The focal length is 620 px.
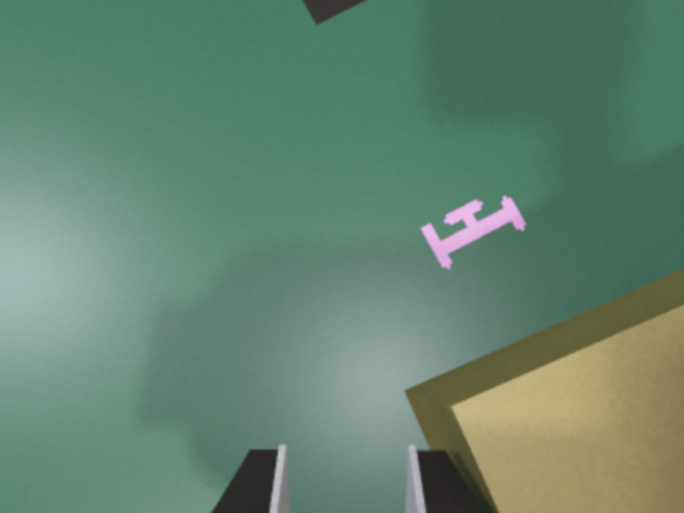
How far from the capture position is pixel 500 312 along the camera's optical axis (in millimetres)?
130

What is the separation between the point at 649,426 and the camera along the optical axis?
0.213 ft

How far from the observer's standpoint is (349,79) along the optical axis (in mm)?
140

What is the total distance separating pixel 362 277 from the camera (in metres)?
0.132

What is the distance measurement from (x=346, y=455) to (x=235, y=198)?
59mm

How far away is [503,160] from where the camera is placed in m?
0.136

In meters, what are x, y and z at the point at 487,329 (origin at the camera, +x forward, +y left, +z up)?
(0.129, -0.030, -0.015)

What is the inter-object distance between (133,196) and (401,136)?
60 mm

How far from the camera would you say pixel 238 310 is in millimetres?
131

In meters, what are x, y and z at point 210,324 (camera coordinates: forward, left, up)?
(0.130, 0.028, -0.014)

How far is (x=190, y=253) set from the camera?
0.437 ft

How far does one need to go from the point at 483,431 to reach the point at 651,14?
0.118 m

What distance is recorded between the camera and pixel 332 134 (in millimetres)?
138

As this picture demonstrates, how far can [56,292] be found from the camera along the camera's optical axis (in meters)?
0.132

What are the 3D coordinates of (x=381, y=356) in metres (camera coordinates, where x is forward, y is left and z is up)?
(0.129, -0.008, -0.021)
